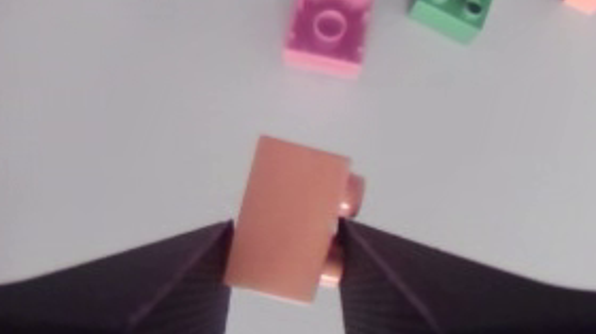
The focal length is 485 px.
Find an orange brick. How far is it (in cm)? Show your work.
Position in the image: (292, 219)
Edge pixels: (277, 295), (314, 147)
Size in the image = √((314 − 277)² + (295 − 147)²) = 153 px
Physical size ≈ 3.1 cm
Distance = focal length × physical size / size in the image = 485 × 3.1 / 153 = 9.8 cm
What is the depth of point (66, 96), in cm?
20.9
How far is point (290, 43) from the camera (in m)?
0.19
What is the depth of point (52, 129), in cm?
20.6
